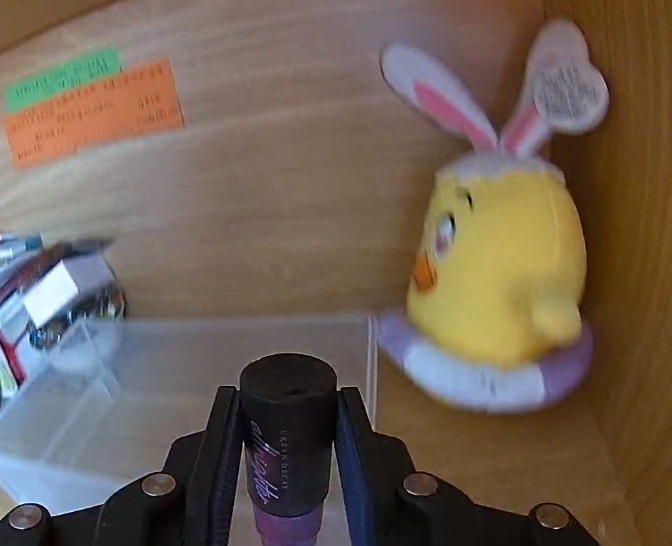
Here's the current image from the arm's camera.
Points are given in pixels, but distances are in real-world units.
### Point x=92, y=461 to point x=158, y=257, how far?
Looks like 8.3 inches.

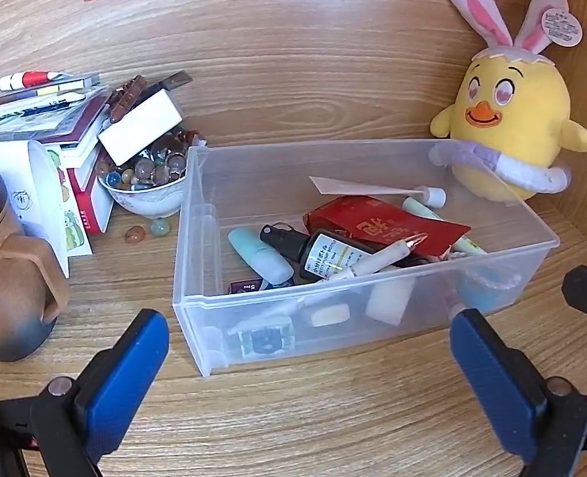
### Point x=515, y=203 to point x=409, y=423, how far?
Looks like 7.5 inches.

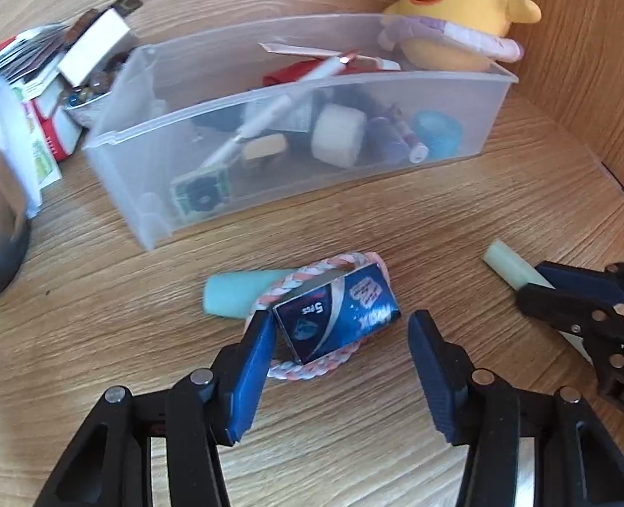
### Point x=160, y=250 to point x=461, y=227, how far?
Looks like 7.1 inches.

